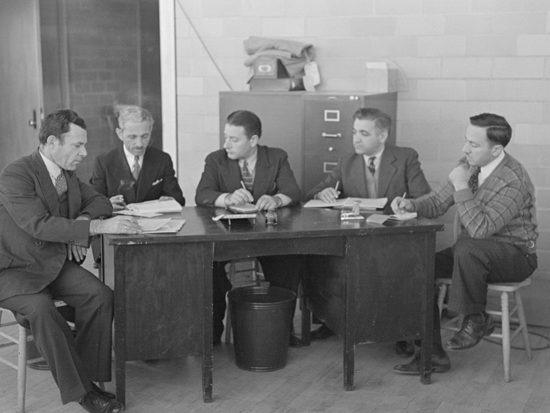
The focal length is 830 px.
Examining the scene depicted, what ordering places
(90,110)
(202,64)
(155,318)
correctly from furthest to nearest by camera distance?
(90,110), (202,64), (155,318)

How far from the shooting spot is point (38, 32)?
24.7 feet

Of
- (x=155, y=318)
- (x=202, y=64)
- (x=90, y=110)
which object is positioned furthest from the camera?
(x=90, y=110)

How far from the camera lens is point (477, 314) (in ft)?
13.9

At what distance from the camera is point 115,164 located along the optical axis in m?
4.76

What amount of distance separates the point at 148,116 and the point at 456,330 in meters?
2.08

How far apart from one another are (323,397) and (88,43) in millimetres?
4731

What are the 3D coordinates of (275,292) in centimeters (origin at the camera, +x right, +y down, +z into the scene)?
(1, 46, 445)

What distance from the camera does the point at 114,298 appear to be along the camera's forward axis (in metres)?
3.69

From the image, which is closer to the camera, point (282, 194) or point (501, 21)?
point (282, 194)

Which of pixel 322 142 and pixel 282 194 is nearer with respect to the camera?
pixel 282 194

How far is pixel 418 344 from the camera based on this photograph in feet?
14.7

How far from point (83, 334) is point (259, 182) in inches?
56.3

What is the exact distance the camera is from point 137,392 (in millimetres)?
4001

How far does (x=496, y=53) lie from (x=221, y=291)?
249 cm

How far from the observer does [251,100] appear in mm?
5735

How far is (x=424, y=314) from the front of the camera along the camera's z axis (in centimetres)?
407

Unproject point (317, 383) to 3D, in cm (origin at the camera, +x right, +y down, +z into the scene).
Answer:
(21, 89, 415)

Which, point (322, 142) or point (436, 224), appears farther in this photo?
point (322, 142)

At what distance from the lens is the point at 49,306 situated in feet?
11.8

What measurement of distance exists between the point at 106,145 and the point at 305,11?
8.71 feet

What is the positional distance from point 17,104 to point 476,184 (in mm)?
5145

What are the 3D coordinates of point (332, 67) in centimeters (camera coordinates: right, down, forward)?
(42, -101, 604)
